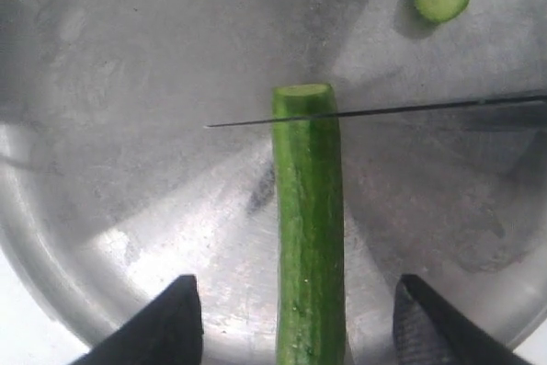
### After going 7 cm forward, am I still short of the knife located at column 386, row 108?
Yes

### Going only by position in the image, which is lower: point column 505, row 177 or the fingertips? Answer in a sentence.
The fingertips are lower in the image.

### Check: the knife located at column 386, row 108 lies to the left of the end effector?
No

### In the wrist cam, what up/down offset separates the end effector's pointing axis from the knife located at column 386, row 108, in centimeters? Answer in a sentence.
Measured in the wrist cam image, the knife located at column 386, row 108's vertical distance from the end effector's aim line is 4 cm up.

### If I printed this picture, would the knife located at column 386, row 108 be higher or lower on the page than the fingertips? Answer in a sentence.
The knife located at column 386, row 108 is higher in the picture.

